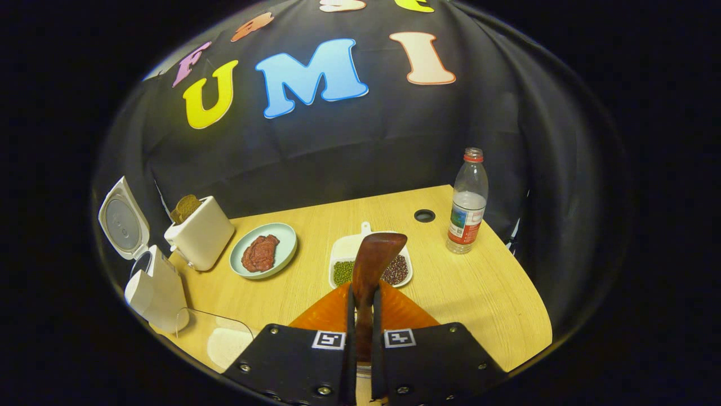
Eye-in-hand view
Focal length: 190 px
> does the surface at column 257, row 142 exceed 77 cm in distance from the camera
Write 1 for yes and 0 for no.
0
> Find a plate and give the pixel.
column 284, row 248
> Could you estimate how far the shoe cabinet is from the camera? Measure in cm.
Not in this picture
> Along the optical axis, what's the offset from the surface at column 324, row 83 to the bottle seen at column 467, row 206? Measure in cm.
Roughly -18.4 cm
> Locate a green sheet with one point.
Not visible
